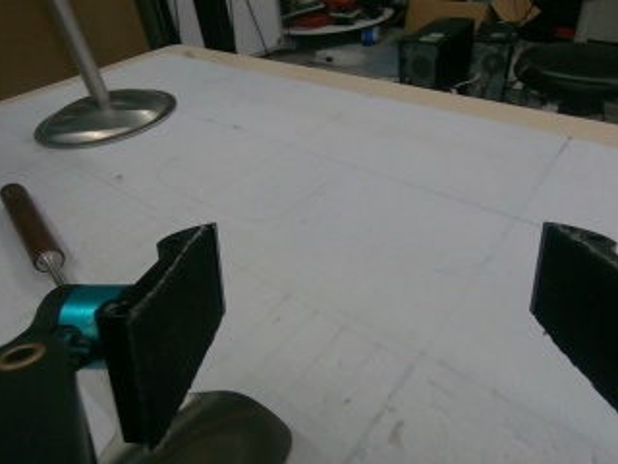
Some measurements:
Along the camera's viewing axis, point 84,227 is 31.3 cm out.
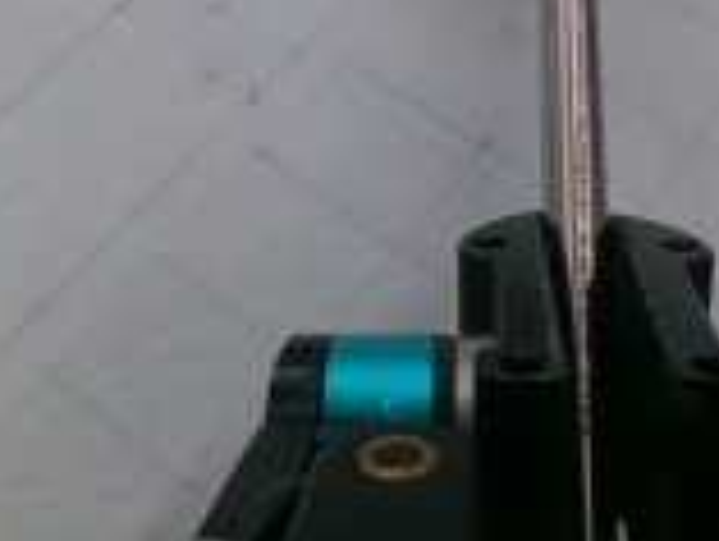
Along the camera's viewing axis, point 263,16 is 14.9 cm out.
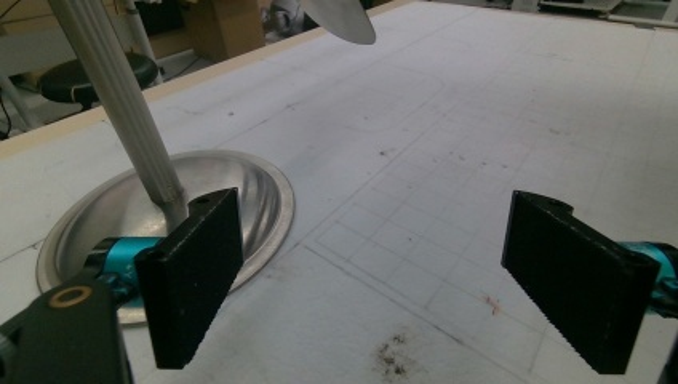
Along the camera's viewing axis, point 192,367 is 15.0 cm out.
